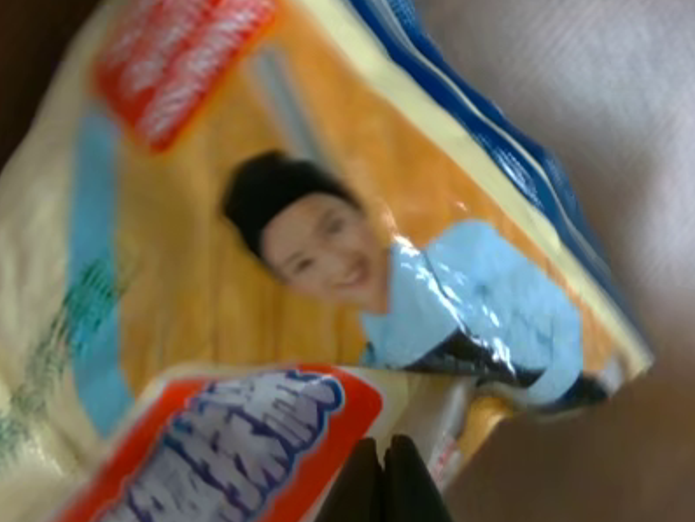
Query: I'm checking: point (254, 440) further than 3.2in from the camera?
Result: yep
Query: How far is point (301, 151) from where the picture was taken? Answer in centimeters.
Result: ~9.4cm
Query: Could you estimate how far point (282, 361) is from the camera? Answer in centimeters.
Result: ~10.4cm
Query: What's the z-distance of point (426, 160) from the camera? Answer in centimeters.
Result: ~9.4cm
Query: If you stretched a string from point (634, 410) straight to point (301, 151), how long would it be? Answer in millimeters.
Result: ~162mm
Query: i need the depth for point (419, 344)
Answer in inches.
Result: ~3.9in
